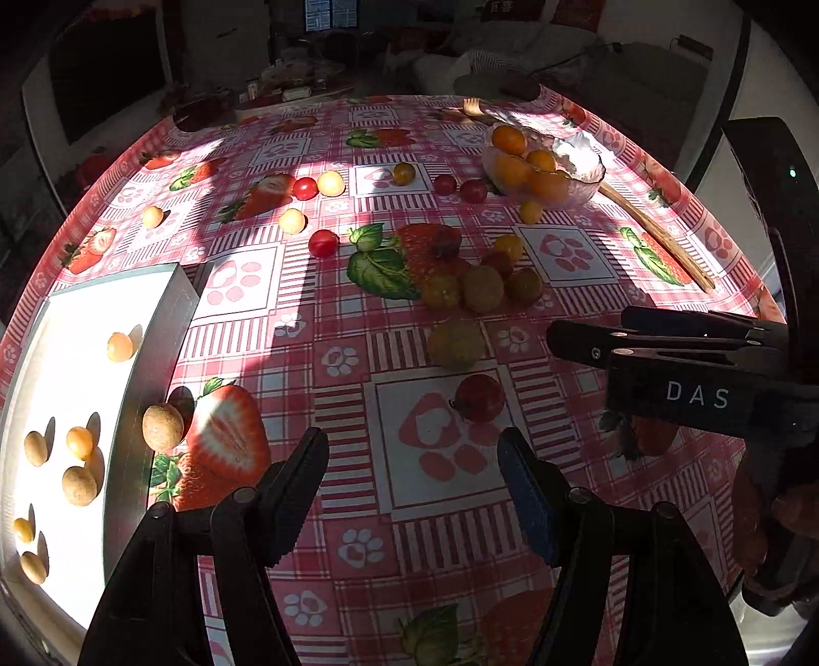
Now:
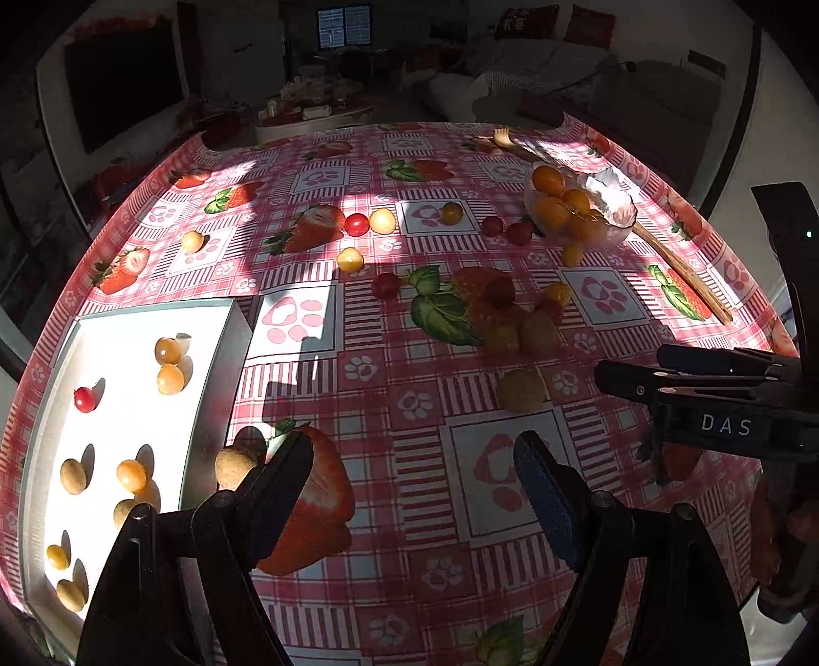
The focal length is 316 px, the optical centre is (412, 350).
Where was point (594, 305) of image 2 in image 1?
[553, 261]
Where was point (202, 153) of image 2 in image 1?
[174, 135]
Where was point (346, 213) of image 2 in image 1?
[297, 179]
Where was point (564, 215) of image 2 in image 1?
[522, 171]
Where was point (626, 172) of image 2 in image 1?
[601, 140]
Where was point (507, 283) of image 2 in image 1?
[453, 237]
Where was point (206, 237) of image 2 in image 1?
[167, 212]
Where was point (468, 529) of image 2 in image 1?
[389, 498]
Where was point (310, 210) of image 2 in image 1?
[265, 180]
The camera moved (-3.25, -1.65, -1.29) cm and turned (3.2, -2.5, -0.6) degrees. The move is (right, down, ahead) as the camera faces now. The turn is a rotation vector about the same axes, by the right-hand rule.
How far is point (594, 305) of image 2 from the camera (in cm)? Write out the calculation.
In image 1: (553, 261)
Lens distortion: too large to triangulate
Depth ≈ 22.6 cm
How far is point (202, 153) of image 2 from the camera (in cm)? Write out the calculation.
In image 1: (174, 135)
Lens distortion: too large to triangulate
Depth ≈ 42.9 cm
